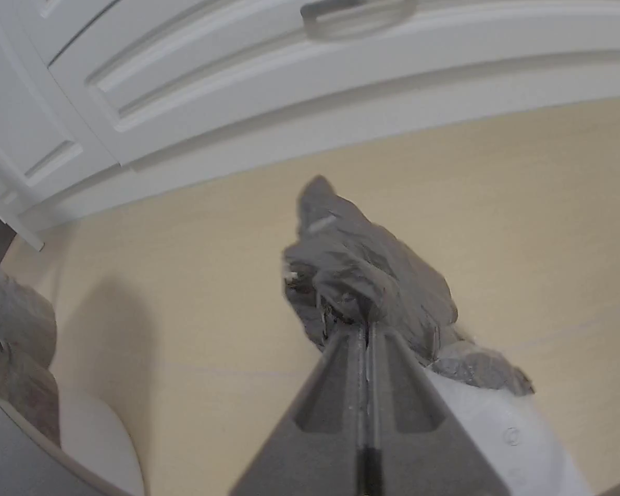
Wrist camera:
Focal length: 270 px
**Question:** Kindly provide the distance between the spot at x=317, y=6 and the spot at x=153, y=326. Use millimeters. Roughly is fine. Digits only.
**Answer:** 367

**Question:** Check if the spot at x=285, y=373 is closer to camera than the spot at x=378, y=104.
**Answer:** yes

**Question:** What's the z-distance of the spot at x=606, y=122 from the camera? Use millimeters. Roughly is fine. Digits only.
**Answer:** 181

